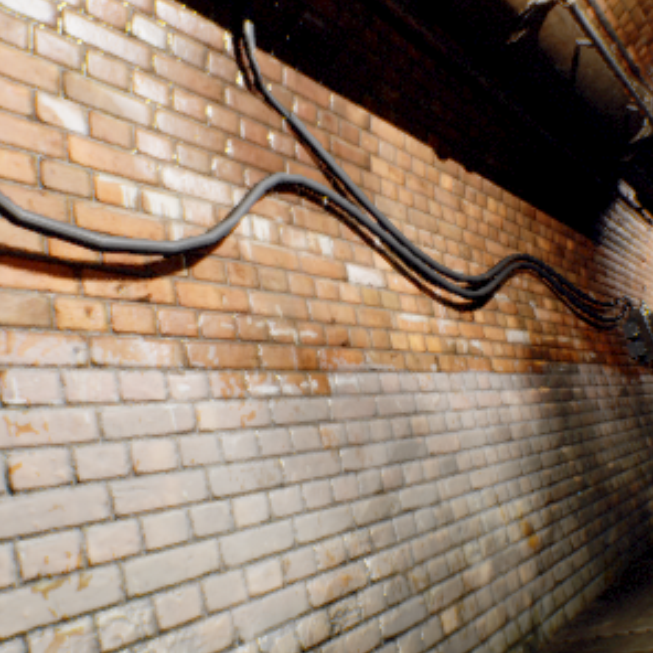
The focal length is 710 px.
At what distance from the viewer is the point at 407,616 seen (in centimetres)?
246

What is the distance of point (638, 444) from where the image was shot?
5.70m

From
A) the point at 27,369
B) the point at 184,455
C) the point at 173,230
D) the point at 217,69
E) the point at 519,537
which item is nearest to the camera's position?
the point at 27,369

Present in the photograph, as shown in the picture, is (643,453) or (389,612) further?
(643,453)

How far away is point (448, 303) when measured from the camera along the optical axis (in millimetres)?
3572

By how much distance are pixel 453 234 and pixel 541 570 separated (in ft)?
5.84

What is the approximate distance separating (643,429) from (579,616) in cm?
293

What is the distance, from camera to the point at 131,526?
173cm

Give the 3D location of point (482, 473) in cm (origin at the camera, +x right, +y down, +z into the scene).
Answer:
(74, 68, 328)

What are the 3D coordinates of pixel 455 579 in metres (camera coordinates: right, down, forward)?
(0.52, 1.00, 2.78)

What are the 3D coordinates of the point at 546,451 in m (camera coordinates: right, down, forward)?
(1.28, 0.72, 4.01)

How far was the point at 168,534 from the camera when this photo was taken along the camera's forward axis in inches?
70.9

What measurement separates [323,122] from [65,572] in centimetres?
202

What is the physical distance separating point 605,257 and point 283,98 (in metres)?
4.68

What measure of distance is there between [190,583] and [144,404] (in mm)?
464

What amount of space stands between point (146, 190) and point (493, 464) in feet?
7.06

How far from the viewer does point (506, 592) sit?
3072 mm

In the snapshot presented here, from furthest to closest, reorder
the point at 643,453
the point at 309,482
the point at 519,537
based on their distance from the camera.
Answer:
the point at 643,453, the point at 519,537, the point at 309,482

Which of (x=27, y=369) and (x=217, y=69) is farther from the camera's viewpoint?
(x=217, y=69)

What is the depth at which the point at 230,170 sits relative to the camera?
242 cm

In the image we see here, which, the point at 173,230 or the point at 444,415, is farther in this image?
the point at 444,415

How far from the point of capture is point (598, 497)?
4.47m

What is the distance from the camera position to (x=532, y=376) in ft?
13.9
